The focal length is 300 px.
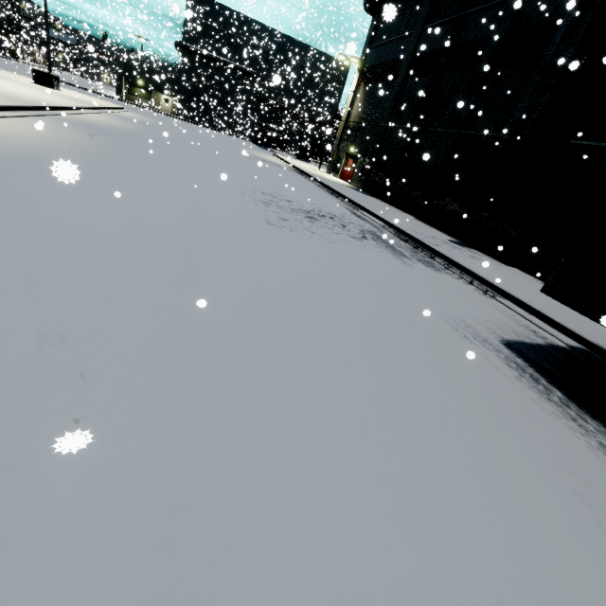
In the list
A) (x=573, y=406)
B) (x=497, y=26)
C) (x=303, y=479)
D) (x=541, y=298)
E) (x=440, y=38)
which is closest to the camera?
(x=303, y=479)

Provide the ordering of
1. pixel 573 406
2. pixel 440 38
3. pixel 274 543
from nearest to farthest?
pixel 274 543
pixel 573 406
pixel 440 38

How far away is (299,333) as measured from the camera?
411cm

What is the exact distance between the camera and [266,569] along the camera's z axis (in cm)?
180

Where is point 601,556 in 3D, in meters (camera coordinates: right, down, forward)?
(2.47, 2.10, 2.51)

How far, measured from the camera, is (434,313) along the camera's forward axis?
623cm

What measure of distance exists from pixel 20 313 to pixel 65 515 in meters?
2.19

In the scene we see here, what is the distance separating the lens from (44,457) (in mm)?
1973

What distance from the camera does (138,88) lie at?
43688 millimetres

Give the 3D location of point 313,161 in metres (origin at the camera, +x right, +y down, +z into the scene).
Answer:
(1.84, -23.93, 51.22)

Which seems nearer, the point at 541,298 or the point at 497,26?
the point at 541,298

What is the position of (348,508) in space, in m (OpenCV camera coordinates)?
(0.34, 1.54, 2.26)

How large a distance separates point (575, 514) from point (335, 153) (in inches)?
1286

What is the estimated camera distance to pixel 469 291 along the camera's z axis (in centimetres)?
855

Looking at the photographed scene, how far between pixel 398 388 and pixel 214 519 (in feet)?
8.16

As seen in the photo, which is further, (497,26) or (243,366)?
(497,26)

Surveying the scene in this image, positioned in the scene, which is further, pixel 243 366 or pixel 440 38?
pixel 440 38

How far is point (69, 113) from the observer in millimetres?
16172

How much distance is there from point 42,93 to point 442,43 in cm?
2510

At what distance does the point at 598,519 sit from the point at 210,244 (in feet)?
21.1

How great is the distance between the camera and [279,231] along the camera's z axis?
8234 millimetres

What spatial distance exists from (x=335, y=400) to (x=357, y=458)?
66 centimetres

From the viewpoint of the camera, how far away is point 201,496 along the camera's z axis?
2037mm
